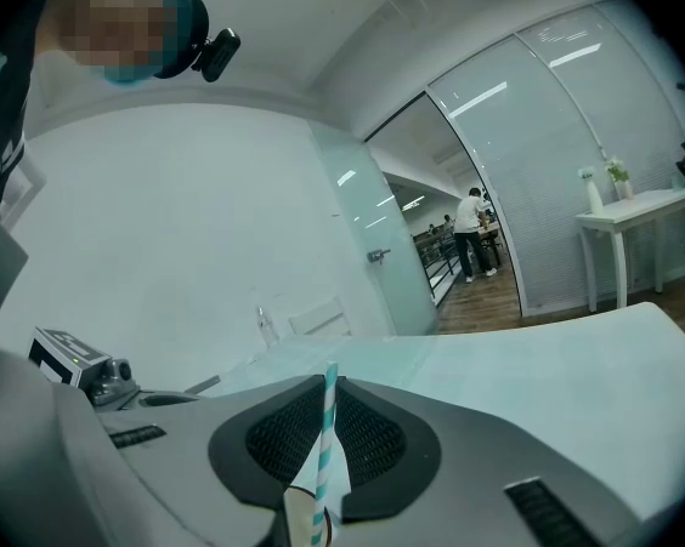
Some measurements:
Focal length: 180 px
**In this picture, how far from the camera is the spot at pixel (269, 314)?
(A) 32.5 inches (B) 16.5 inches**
(A) 32.5 inches

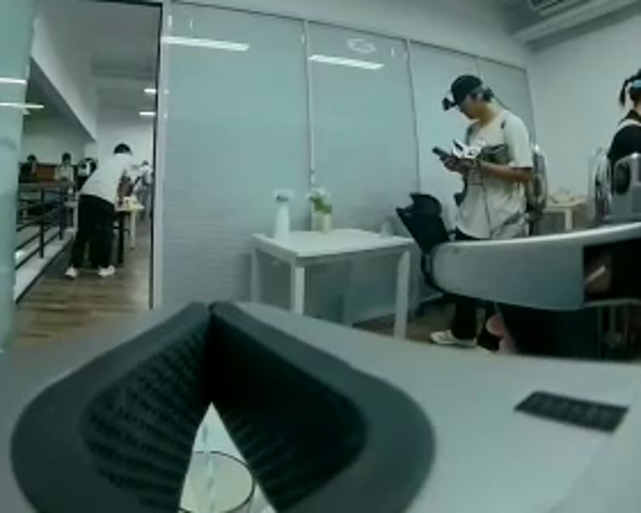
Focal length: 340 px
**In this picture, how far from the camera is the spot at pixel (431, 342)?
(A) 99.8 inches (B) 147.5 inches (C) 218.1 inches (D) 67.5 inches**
(A) 99.8 inches

